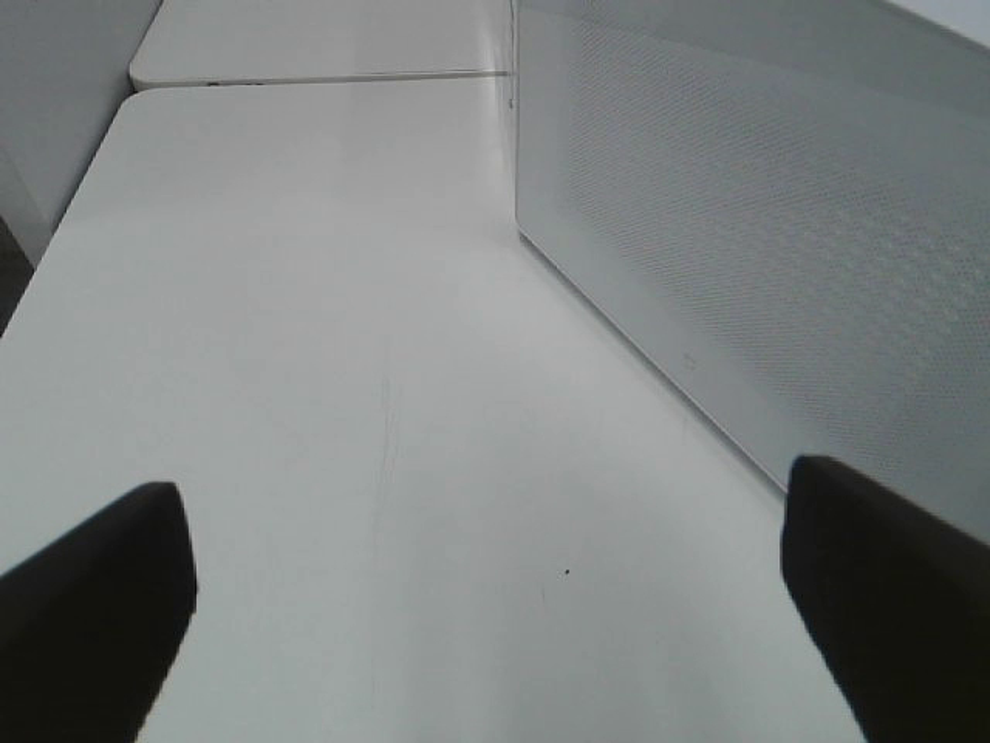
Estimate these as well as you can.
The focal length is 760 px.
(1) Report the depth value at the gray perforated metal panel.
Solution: Around 32.0 centimetres
